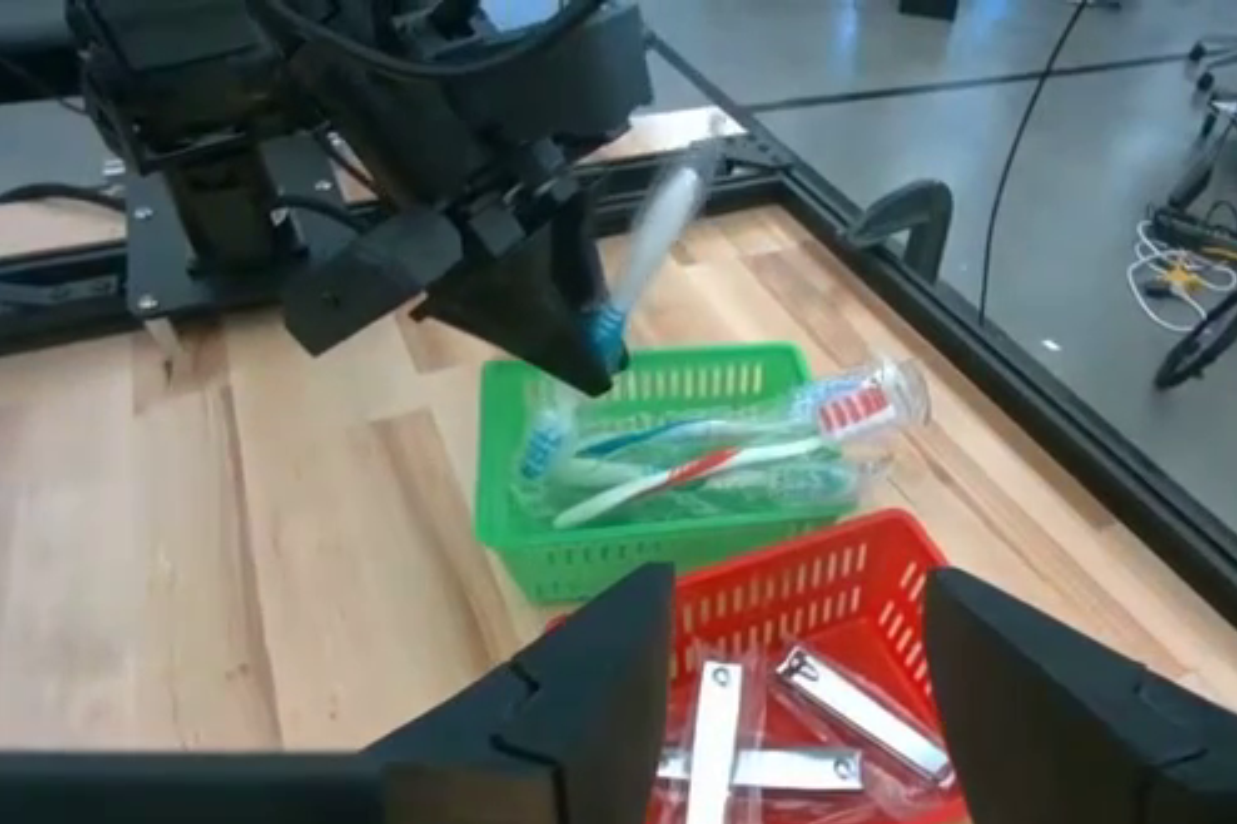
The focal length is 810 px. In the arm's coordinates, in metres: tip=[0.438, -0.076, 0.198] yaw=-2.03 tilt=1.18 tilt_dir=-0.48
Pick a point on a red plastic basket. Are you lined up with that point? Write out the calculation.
Red plastic basket: at (810, 589)
Where the gripper would land, going straight down: below the image
Error right in the image ≈ 0.028 m
Error up in the image ≈ 0.135 m
Image right, in the arm's axes = (cos(yaw), sin(yaw)) = (cos(-2.03), sin(-2.03)) = (-0.443, -0.896)
Image up, in the arm's axes = (-sin(yaw), cos(yaw)) = (0.896, -0.443)
Move = error right · image right + error up · image up = 0.028 · (-0.443, -0.896) + 0.135 · (0.896, -0.443) = (0.109, -0.085) m
Target = tip + move = (0.438, -0.076) + (0.109, -0.085) = (0.547, -0.161) m
Length of the move = √(0.109² + (-0.085)²) = 0.138 m
Lined up (within 0.02 m)? 0.138 ≥ 0.02, so no
